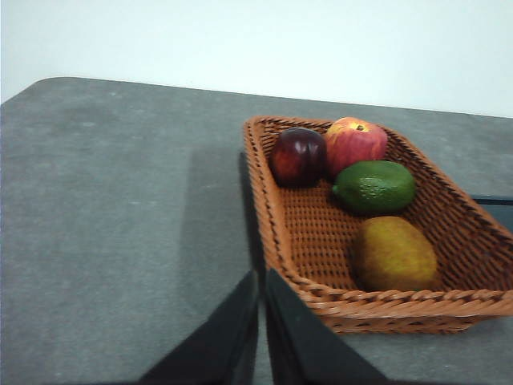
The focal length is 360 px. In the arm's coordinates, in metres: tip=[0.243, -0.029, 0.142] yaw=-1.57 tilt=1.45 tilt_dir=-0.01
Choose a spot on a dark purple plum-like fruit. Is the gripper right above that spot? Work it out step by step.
Dark purple plum-like fruit: at (296, 157)
Spot straight below the gripper: below the picture
Gap right in the picture ≈ 0.041 m
Gap up in the picture ≈ 0.253 m
Picture right, in the arm's axes = (cos(yaw), sin(yaw)) = (cos(-1.57), sin(-1.57)) = (0.001, -1.000)
Picture up, in the arm's axes = (-sin(yaw), cos(yaw)) = (1.000, 0.001)
Move = gap right × picture right + gap up × picture up = 0.041 × (0.001, -1.000) + 0.253 × (1.000, 0.001) = (0.253, -0.041) m
Target = tip + move = (0.243, -0.029) + (0.253, -0.041) = (0.496, -0.070) m
Length of the move = √(0.253² + (-0.041)²) = 0.256 m
Lined up (within 0.02 m)? 0.256 ≥ 0.02, so no
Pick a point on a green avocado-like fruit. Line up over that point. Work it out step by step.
Green avocado-like fruit: at (374, 186)
Spot straight below the gripper: below the picture
Gap right in the picture ≈ 0.113 m
Gap up in the picture ≈ 0.214 m
Picture right, in the arm's axes = (cos(yaw), sin(yaw)) = (cos(-1.57), sin(-1.57)) = (0.001, -1.000)
Picture up, in the arm's axes = (-sin(yaw), cos(yaw)) = (1.000, 0.001)
Move = gap right × picture right + gap up × picture up = 0.113 × (0.001, -1.000) + 0.214 × (1.000, 0.001) = (0.214, -0.113) m
Target = tip + move = (0.243, -0.029) + (0.214, -0.113) = (0.457, -0.142) m
Length of the move = √(0.214² + (-0.113)²) = 0.242 m
Lined up to begin with (within 0.02 m)? 0.242 ≥ 0.02, so no
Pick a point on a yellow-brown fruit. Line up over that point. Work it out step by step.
Yellow-brown fruit: at (394, 253)
Spot straight below the gripper: below the picture
Gap right in the picture ≈ 0.102 m
Gap up in the picture ≈ 0.116 m
Picture right, in the arm's axes = (cos(yaw), sin(yaw)) = (cos(-1.57), sin(-1.57)) = (0.001, -1.000)
Picture up, in the arm's axes = (-sin(yaw), cos(yaw)) = (1.000, 0.001)
Move = gap right × picture right + gap up × picture up = 0.102 × (0.001, -1.000) + 0.116 × (1.000, 0.001) = (0.116, -0.102) m
Target = tip + move = (0.243, -0.029) + (0.116, -0.102) = (0.359, -0.131) m
Length of the move = √(0.116² + (-0.102)²) = 0.154 m
Lined up to begin with (within 0.02 m)? 0.154 ≥ 0.02, so no
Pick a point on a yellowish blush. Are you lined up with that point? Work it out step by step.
Yellowish blush: at (342, 126)
Spot straight below the gripper: below the picture
Gap right in the picture ≈ 0.091 m
Gap up in the picture ≈ 0.292 m
Picture right, in the arm's axes = (cos(yaw), sin(yaw)) = (cos(-1.57), sin(-1.57)) = (0.001, -1.000)
Picture up, in the arm's axes = (-sin(yaw), cos(yaw)) = (1.000, 0.001)
Move = gap right × picture right + gap up × picture up = 0.091 × (0.001, -1.000) + 0.292 × (1.000, 0.001) = (0.292, -0.091) m
Target = tip + move = (0.243, -0.029) + (0.292, -0.091) = (0.535, -0.120) m
Length of the move = √(0.292² + (-0.091)²) = 0.306 m
Lined up (within 0.02 m)? 0.306 ≥ 0.02, so no
